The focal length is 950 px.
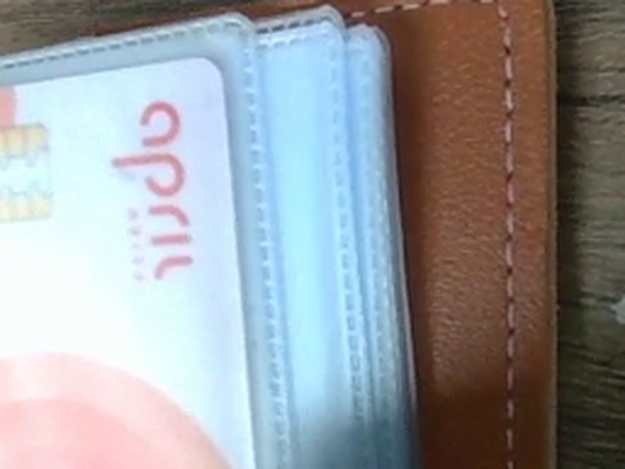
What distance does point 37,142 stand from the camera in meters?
0.109

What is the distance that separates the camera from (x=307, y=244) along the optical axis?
97 millimetres

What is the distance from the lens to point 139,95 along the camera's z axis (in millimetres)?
104

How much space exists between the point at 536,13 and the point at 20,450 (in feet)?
0.253

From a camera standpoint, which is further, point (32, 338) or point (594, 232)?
point (32, 338)

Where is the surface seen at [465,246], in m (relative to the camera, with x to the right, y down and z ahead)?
(0.015, 0.001, 0.093)

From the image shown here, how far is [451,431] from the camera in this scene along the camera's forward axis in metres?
0.094

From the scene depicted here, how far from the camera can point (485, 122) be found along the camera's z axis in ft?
0.301

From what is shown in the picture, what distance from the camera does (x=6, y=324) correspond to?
0.370ft

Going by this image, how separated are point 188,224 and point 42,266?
0.021m

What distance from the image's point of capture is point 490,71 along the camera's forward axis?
91 millimetres

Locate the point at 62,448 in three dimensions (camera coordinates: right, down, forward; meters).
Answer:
(-0.030, 0.025, 0.111)

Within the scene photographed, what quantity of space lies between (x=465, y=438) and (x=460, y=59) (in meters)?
0.037

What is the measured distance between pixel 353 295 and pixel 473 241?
0.013 metres

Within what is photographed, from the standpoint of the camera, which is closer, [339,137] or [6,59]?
[339,137]

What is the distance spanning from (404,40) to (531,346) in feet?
0.107

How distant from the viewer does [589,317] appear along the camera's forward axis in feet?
0.297

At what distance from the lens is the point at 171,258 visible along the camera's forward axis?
103 mm

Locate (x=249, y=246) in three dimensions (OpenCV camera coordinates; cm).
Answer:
(-0.7, 0.1, 9.9)

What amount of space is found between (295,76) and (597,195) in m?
0.032
